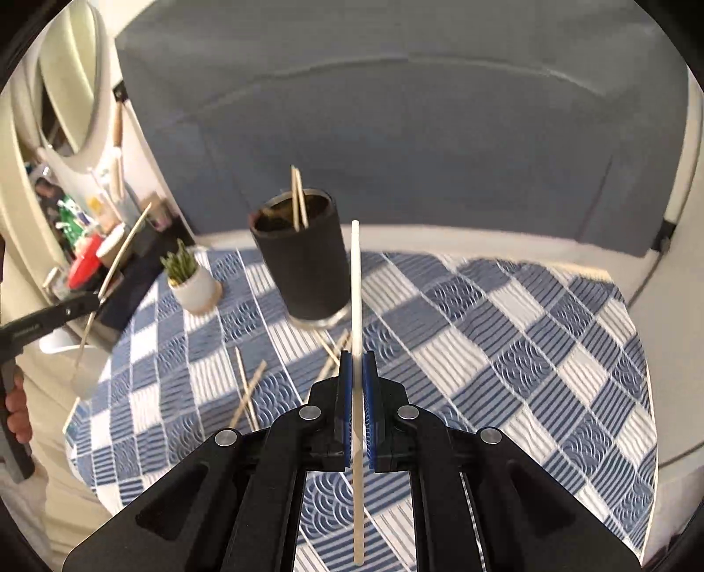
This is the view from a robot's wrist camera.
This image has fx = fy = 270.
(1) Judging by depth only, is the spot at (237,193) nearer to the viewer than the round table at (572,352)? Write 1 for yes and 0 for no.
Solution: 0
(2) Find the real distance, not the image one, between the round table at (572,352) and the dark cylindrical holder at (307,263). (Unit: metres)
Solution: 0.38 m.
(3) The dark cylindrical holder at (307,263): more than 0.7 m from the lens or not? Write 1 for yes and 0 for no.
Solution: 0
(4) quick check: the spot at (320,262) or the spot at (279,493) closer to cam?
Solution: The spot at (279,493).
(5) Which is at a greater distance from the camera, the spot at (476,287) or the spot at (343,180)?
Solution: The spot at (343,180).
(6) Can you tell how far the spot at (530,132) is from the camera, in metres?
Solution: 0.30 m.
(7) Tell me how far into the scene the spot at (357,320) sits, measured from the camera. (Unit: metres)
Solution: 0.13 m.
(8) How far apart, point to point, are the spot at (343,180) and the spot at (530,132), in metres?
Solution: 0.33 m.
